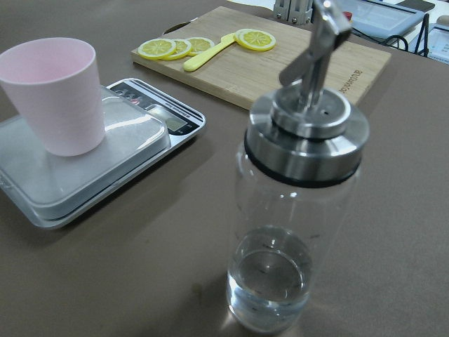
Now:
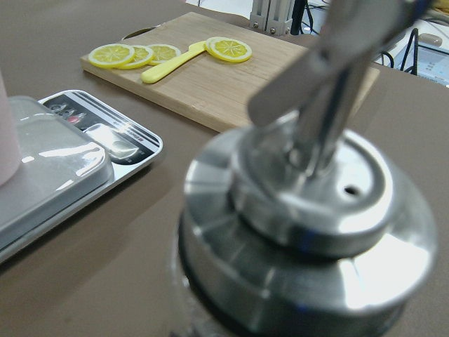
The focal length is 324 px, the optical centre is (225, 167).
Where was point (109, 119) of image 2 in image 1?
[161, 100]
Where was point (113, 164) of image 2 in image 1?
[169, 134]
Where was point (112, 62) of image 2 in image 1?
[158, 55]
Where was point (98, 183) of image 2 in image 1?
[160, 148]
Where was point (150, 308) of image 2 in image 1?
[204, 234]
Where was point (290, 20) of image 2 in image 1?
[310, 10]
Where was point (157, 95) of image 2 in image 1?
[197, 81]
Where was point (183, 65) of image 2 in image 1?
[217, 55]
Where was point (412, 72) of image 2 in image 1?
[423, 55]
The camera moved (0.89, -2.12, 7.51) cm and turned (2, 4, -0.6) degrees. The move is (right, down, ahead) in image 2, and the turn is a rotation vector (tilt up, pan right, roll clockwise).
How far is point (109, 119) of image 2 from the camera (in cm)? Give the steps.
Match in image 1: (161, 100)
Lens distortion: small
With the camera's turn undone = (161, 100) rotated by (-2, -4, 0.6) degrees = (138, 110)
Parallax in x = 138 - 109 = 29 px
Pixels from centre = 138 - 225 = -87 px
Depth = (focal length · move right - pixels from centre · move ahead) / parallax = (324 · 0.89 - (-87) · 7.51) / 29 = (288.36 - (-653.37)) / 29 = 941.73 / 29 = 32.5 cm
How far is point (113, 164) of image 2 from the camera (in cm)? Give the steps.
Match in image 1: (169, 134)
Lens distortion: small
With the camera's turn undone = (169, 134) rotated by (-2, -4, 0.6) degrees = (146, 144)
Parallax in x = 146 - 113 = 33 px
Pixels from centre = 146 - 225 = -79 px
Depth = (focal length · move right - pixels from centre · move ahead) / parallax = (324 · 0.89 - (-79) · 7.51) / 33 = (288.36 - (-593.29)) / 33 = 881.65 / 33 = 26.7 cm
